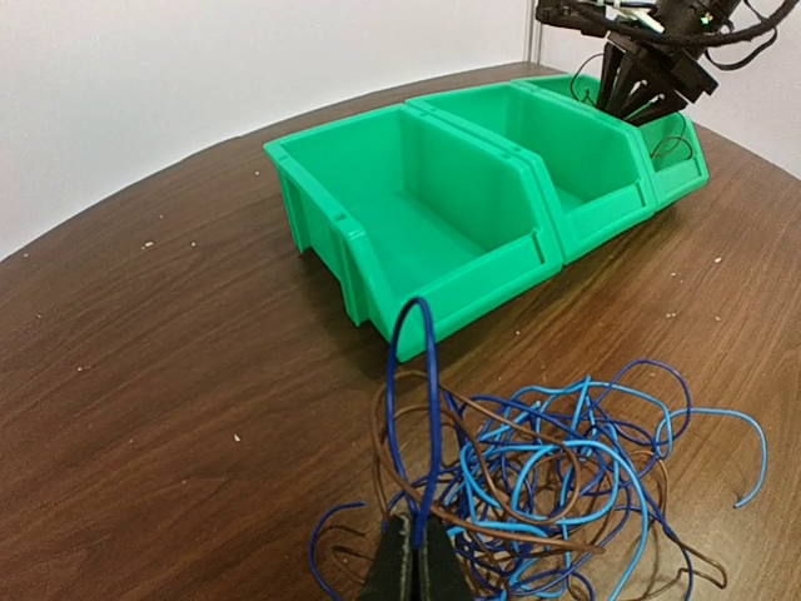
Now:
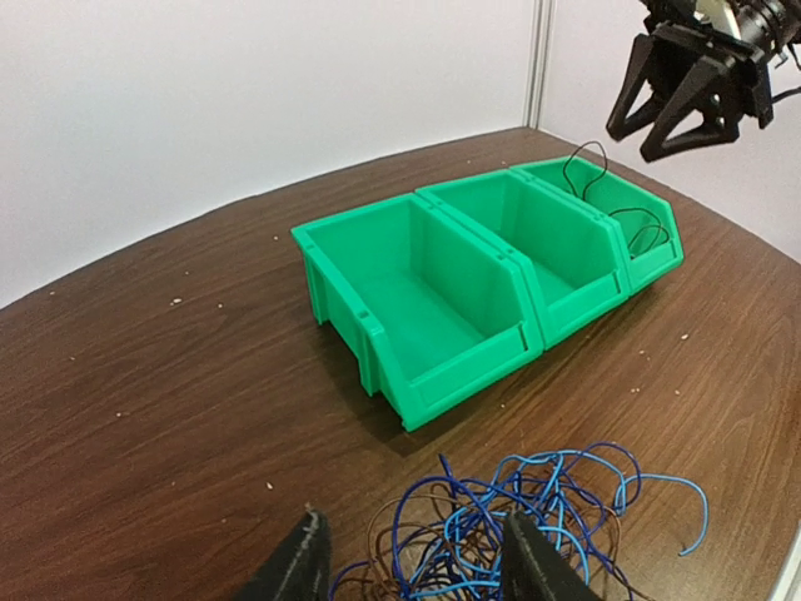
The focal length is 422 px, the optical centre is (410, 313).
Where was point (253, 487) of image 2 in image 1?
[218, 440]
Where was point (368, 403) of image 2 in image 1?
[356, 335]
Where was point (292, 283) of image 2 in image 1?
[272, 214]
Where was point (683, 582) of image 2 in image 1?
[744, 543]
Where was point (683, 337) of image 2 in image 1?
[717, 260]
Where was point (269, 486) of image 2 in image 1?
[237, 438]
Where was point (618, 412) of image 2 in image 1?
[654, 339]
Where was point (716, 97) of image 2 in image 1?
moved
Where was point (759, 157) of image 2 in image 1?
[777, 83]
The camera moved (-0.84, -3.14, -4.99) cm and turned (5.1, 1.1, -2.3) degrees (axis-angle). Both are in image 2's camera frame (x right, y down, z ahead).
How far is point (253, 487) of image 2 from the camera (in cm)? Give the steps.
Match in image 1: (218, 440)
Lens distortion: too large to triangulate
Depth by eye ≈ 24.7 cm
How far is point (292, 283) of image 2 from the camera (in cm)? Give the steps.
Match in image 1: (272, 214)
Lens distortion: too large to triangulate
Depth by eye ≈ 40.7 cm
